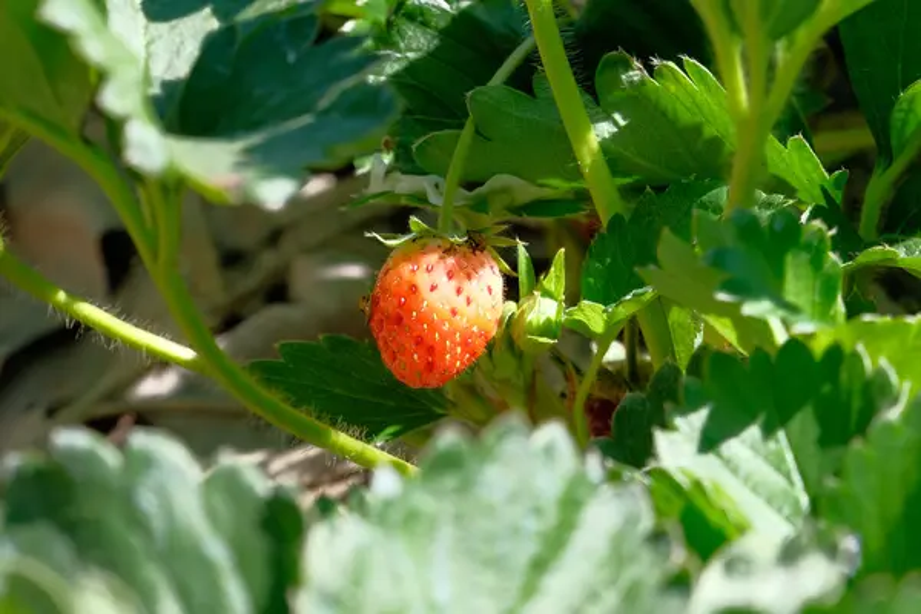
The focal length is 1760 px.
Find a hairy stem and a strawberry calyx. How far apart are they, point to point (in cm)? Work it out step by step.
Hairy stem: pixel (231, 367), depth ≈ 30.2 cm
Strawberry calyx: pixel (465, 238), depth ≈ 35.4 cm
Offset across the image ≈ 4.7 cm
Depth offset = 35.4 - 30.2 = 5.2 cm
Straight-line distance = √(offset across the image² + depth offset²) = √(4.7² + 5.2²) = 7.0 cm
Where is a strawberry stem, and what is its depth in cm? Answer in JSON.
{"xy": [472, 134], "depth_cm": 34.2}
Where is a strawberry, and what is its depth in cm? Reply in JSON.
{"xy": [435, 309], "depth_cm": 34.4}
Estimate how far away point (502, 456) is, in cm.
23.7
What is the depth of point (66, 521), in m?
0.235
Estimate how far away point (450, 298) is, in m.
0.343
